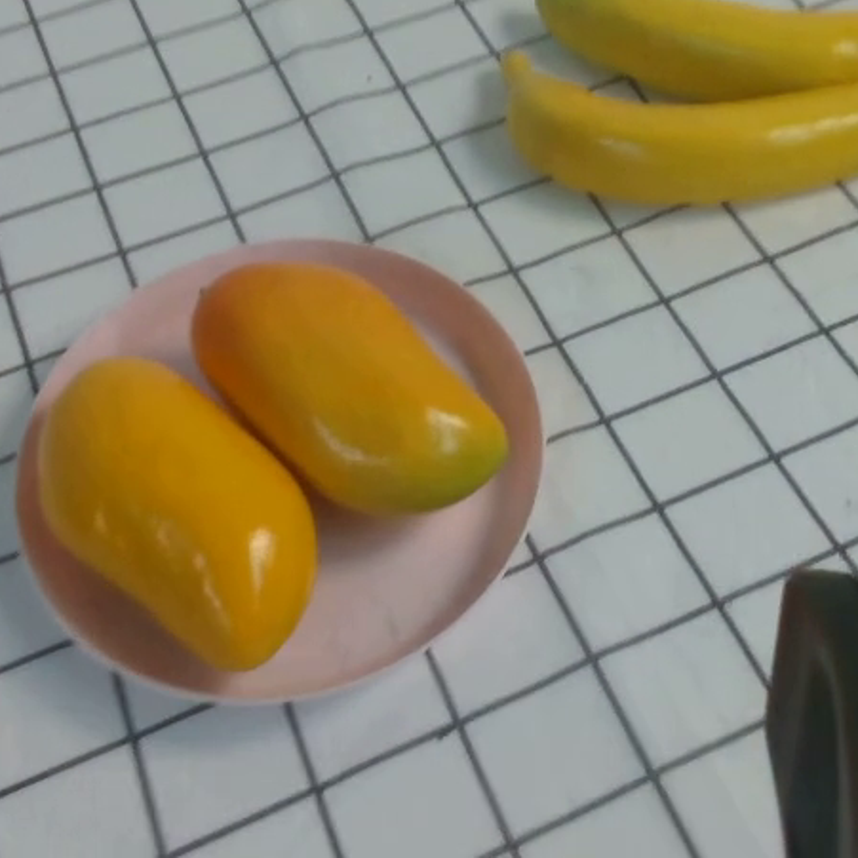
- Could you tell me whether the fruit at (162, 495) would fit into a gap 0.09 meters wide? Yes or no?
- yes
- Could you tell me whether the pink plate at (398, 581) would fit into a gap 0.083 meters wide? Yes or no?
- no
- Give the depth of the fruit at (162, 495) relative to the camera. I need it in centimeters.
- approximately 34.3 centimeters
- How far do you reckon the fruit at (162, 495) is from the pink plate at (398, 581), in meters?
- approximately 0.086 meters
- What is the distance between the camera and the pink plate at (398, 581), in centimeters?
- approximately 38.3 centimeters
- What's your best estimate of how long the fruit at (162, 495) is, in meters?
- approximately 0.104 meters
